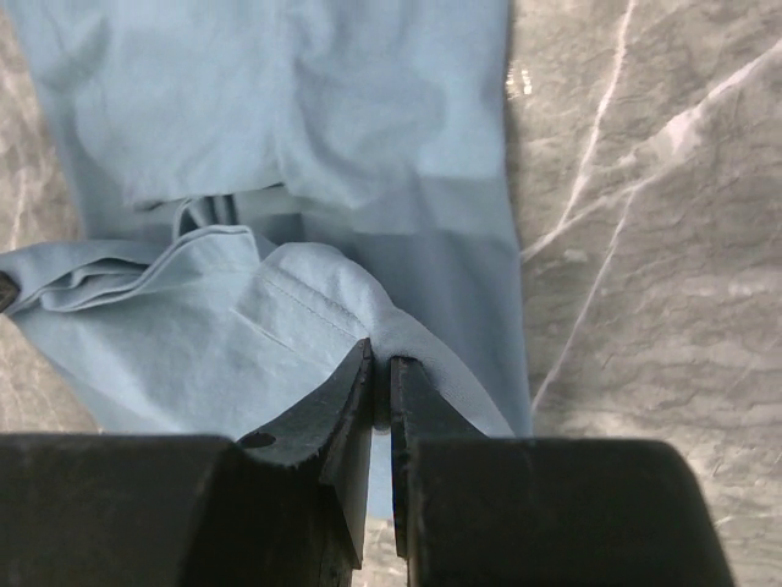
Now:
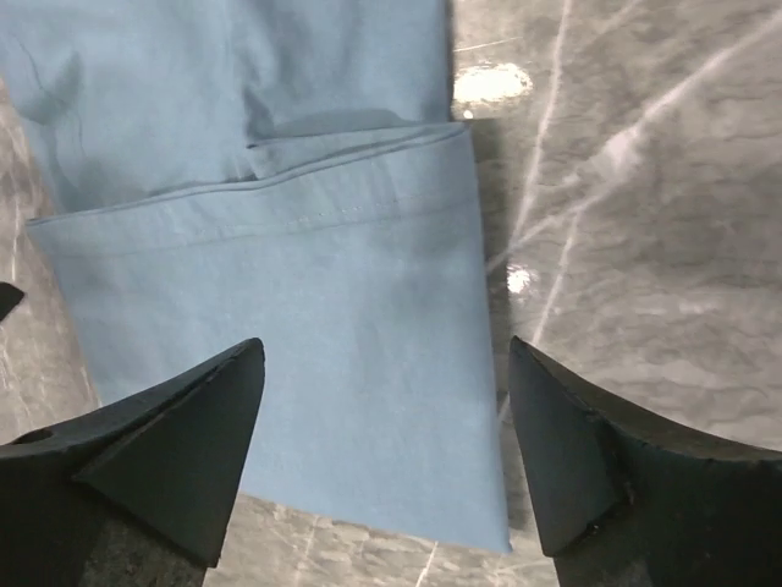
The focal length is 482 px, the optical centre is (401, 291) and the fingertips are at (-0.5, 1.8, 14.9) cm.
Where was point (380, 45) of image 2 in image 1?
[440, 19]
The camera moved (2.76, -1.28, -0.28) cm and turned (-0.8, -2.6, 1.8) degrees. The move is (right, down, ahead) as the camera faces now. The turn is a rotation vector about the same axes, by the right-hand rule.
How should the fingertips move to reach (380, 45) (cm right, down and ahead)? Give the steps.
In image 1: (440, 19)
Lens distortion: small
Corrected for the turn = (440, 19) rotated by (0.8, 2.6, -1.8) degrees = (454, 7)
Parallax in x = 454 - 380 = 74 px
Pixels from centre = 454 - 401 = 53 px
Depth = (focal length × move right - pixels from centre × move ahead) / parallax = (482 × 2.76 - 53 × (-0.28)) / 74 = (1330.32 - (-14.84)) / 74 = 1345.16 / 74 = 18.2 cm
Right of the camera = (x - centre x) × depth / focal length = (380 - 401) × 18.2 / 482 = -0.8 cm
Down from the camera = (y - centre y) × depth / focal length = (45 - 291) × 18.2 / 482 = -9.3 cm
From the fingertips = (right, down, depth) - fingertips = (-0.8, -9.3, 18.2) - (-0.5, 1.8, 14.9) = (-0.3, -11.1, 3.3) cm
Between the fingers? no
